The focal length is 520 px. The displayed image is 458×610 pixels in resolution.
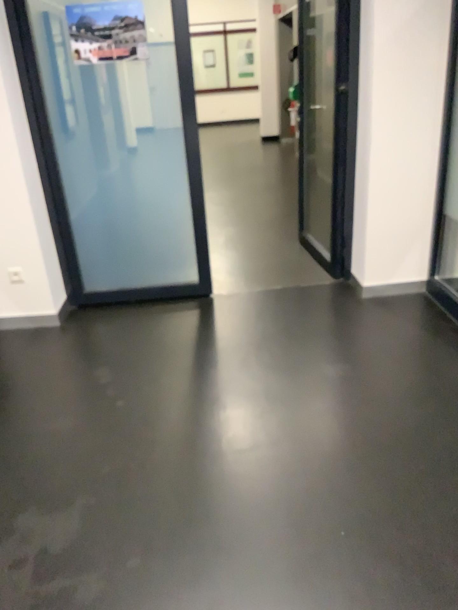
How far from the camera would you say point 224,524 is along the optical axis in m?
1.70

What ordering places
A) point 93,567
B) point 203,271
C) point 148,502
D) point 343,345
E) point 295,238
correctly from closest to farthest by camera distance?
point 93,567 → point 148,502 → point 343,345 → point 203,271 → point 295,238

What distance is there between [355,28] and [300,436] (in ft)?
7.39

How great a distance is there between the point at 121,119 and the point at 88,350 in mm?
1345

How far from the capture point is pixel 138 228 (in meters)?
3.31

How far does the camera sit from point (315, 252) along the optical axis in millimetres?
4066

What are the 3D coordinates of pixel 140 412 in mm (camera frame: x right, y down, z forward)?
(-388, 508, 2295)

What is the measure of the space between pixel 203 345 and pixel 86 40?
70.2 inches

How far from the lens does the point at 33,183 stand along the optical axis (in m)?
2.90

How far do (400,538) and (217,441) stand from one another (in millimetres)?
774

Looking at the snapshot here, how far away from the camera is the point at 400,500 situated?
5.72 feet

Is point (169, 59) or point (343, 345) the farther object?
point (169, 59)

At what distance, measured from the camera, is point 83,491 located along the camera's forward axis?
188 centimetres

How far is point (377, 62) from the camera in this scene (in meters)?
2.74

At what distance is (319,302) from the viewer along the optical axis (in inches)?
126

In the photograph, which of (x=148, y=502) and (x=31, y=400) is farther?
(x=31, y=400)

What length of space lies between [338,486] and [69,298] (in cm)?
215

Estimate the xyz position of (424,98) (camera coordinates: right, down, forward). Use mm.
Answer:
(1056, -1079, 2768)

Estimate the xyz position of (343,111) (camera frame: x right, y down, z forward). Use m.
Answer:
(0.69, -1.12, 3.10)

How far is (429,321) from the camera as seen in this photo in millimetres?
2861

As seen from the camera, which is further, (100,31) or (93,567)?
(100,31)

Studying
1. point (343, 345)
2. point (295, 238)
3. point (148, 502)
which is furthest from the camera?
point (295, 238)

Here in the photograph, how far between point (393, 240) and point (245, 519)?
1.99 m
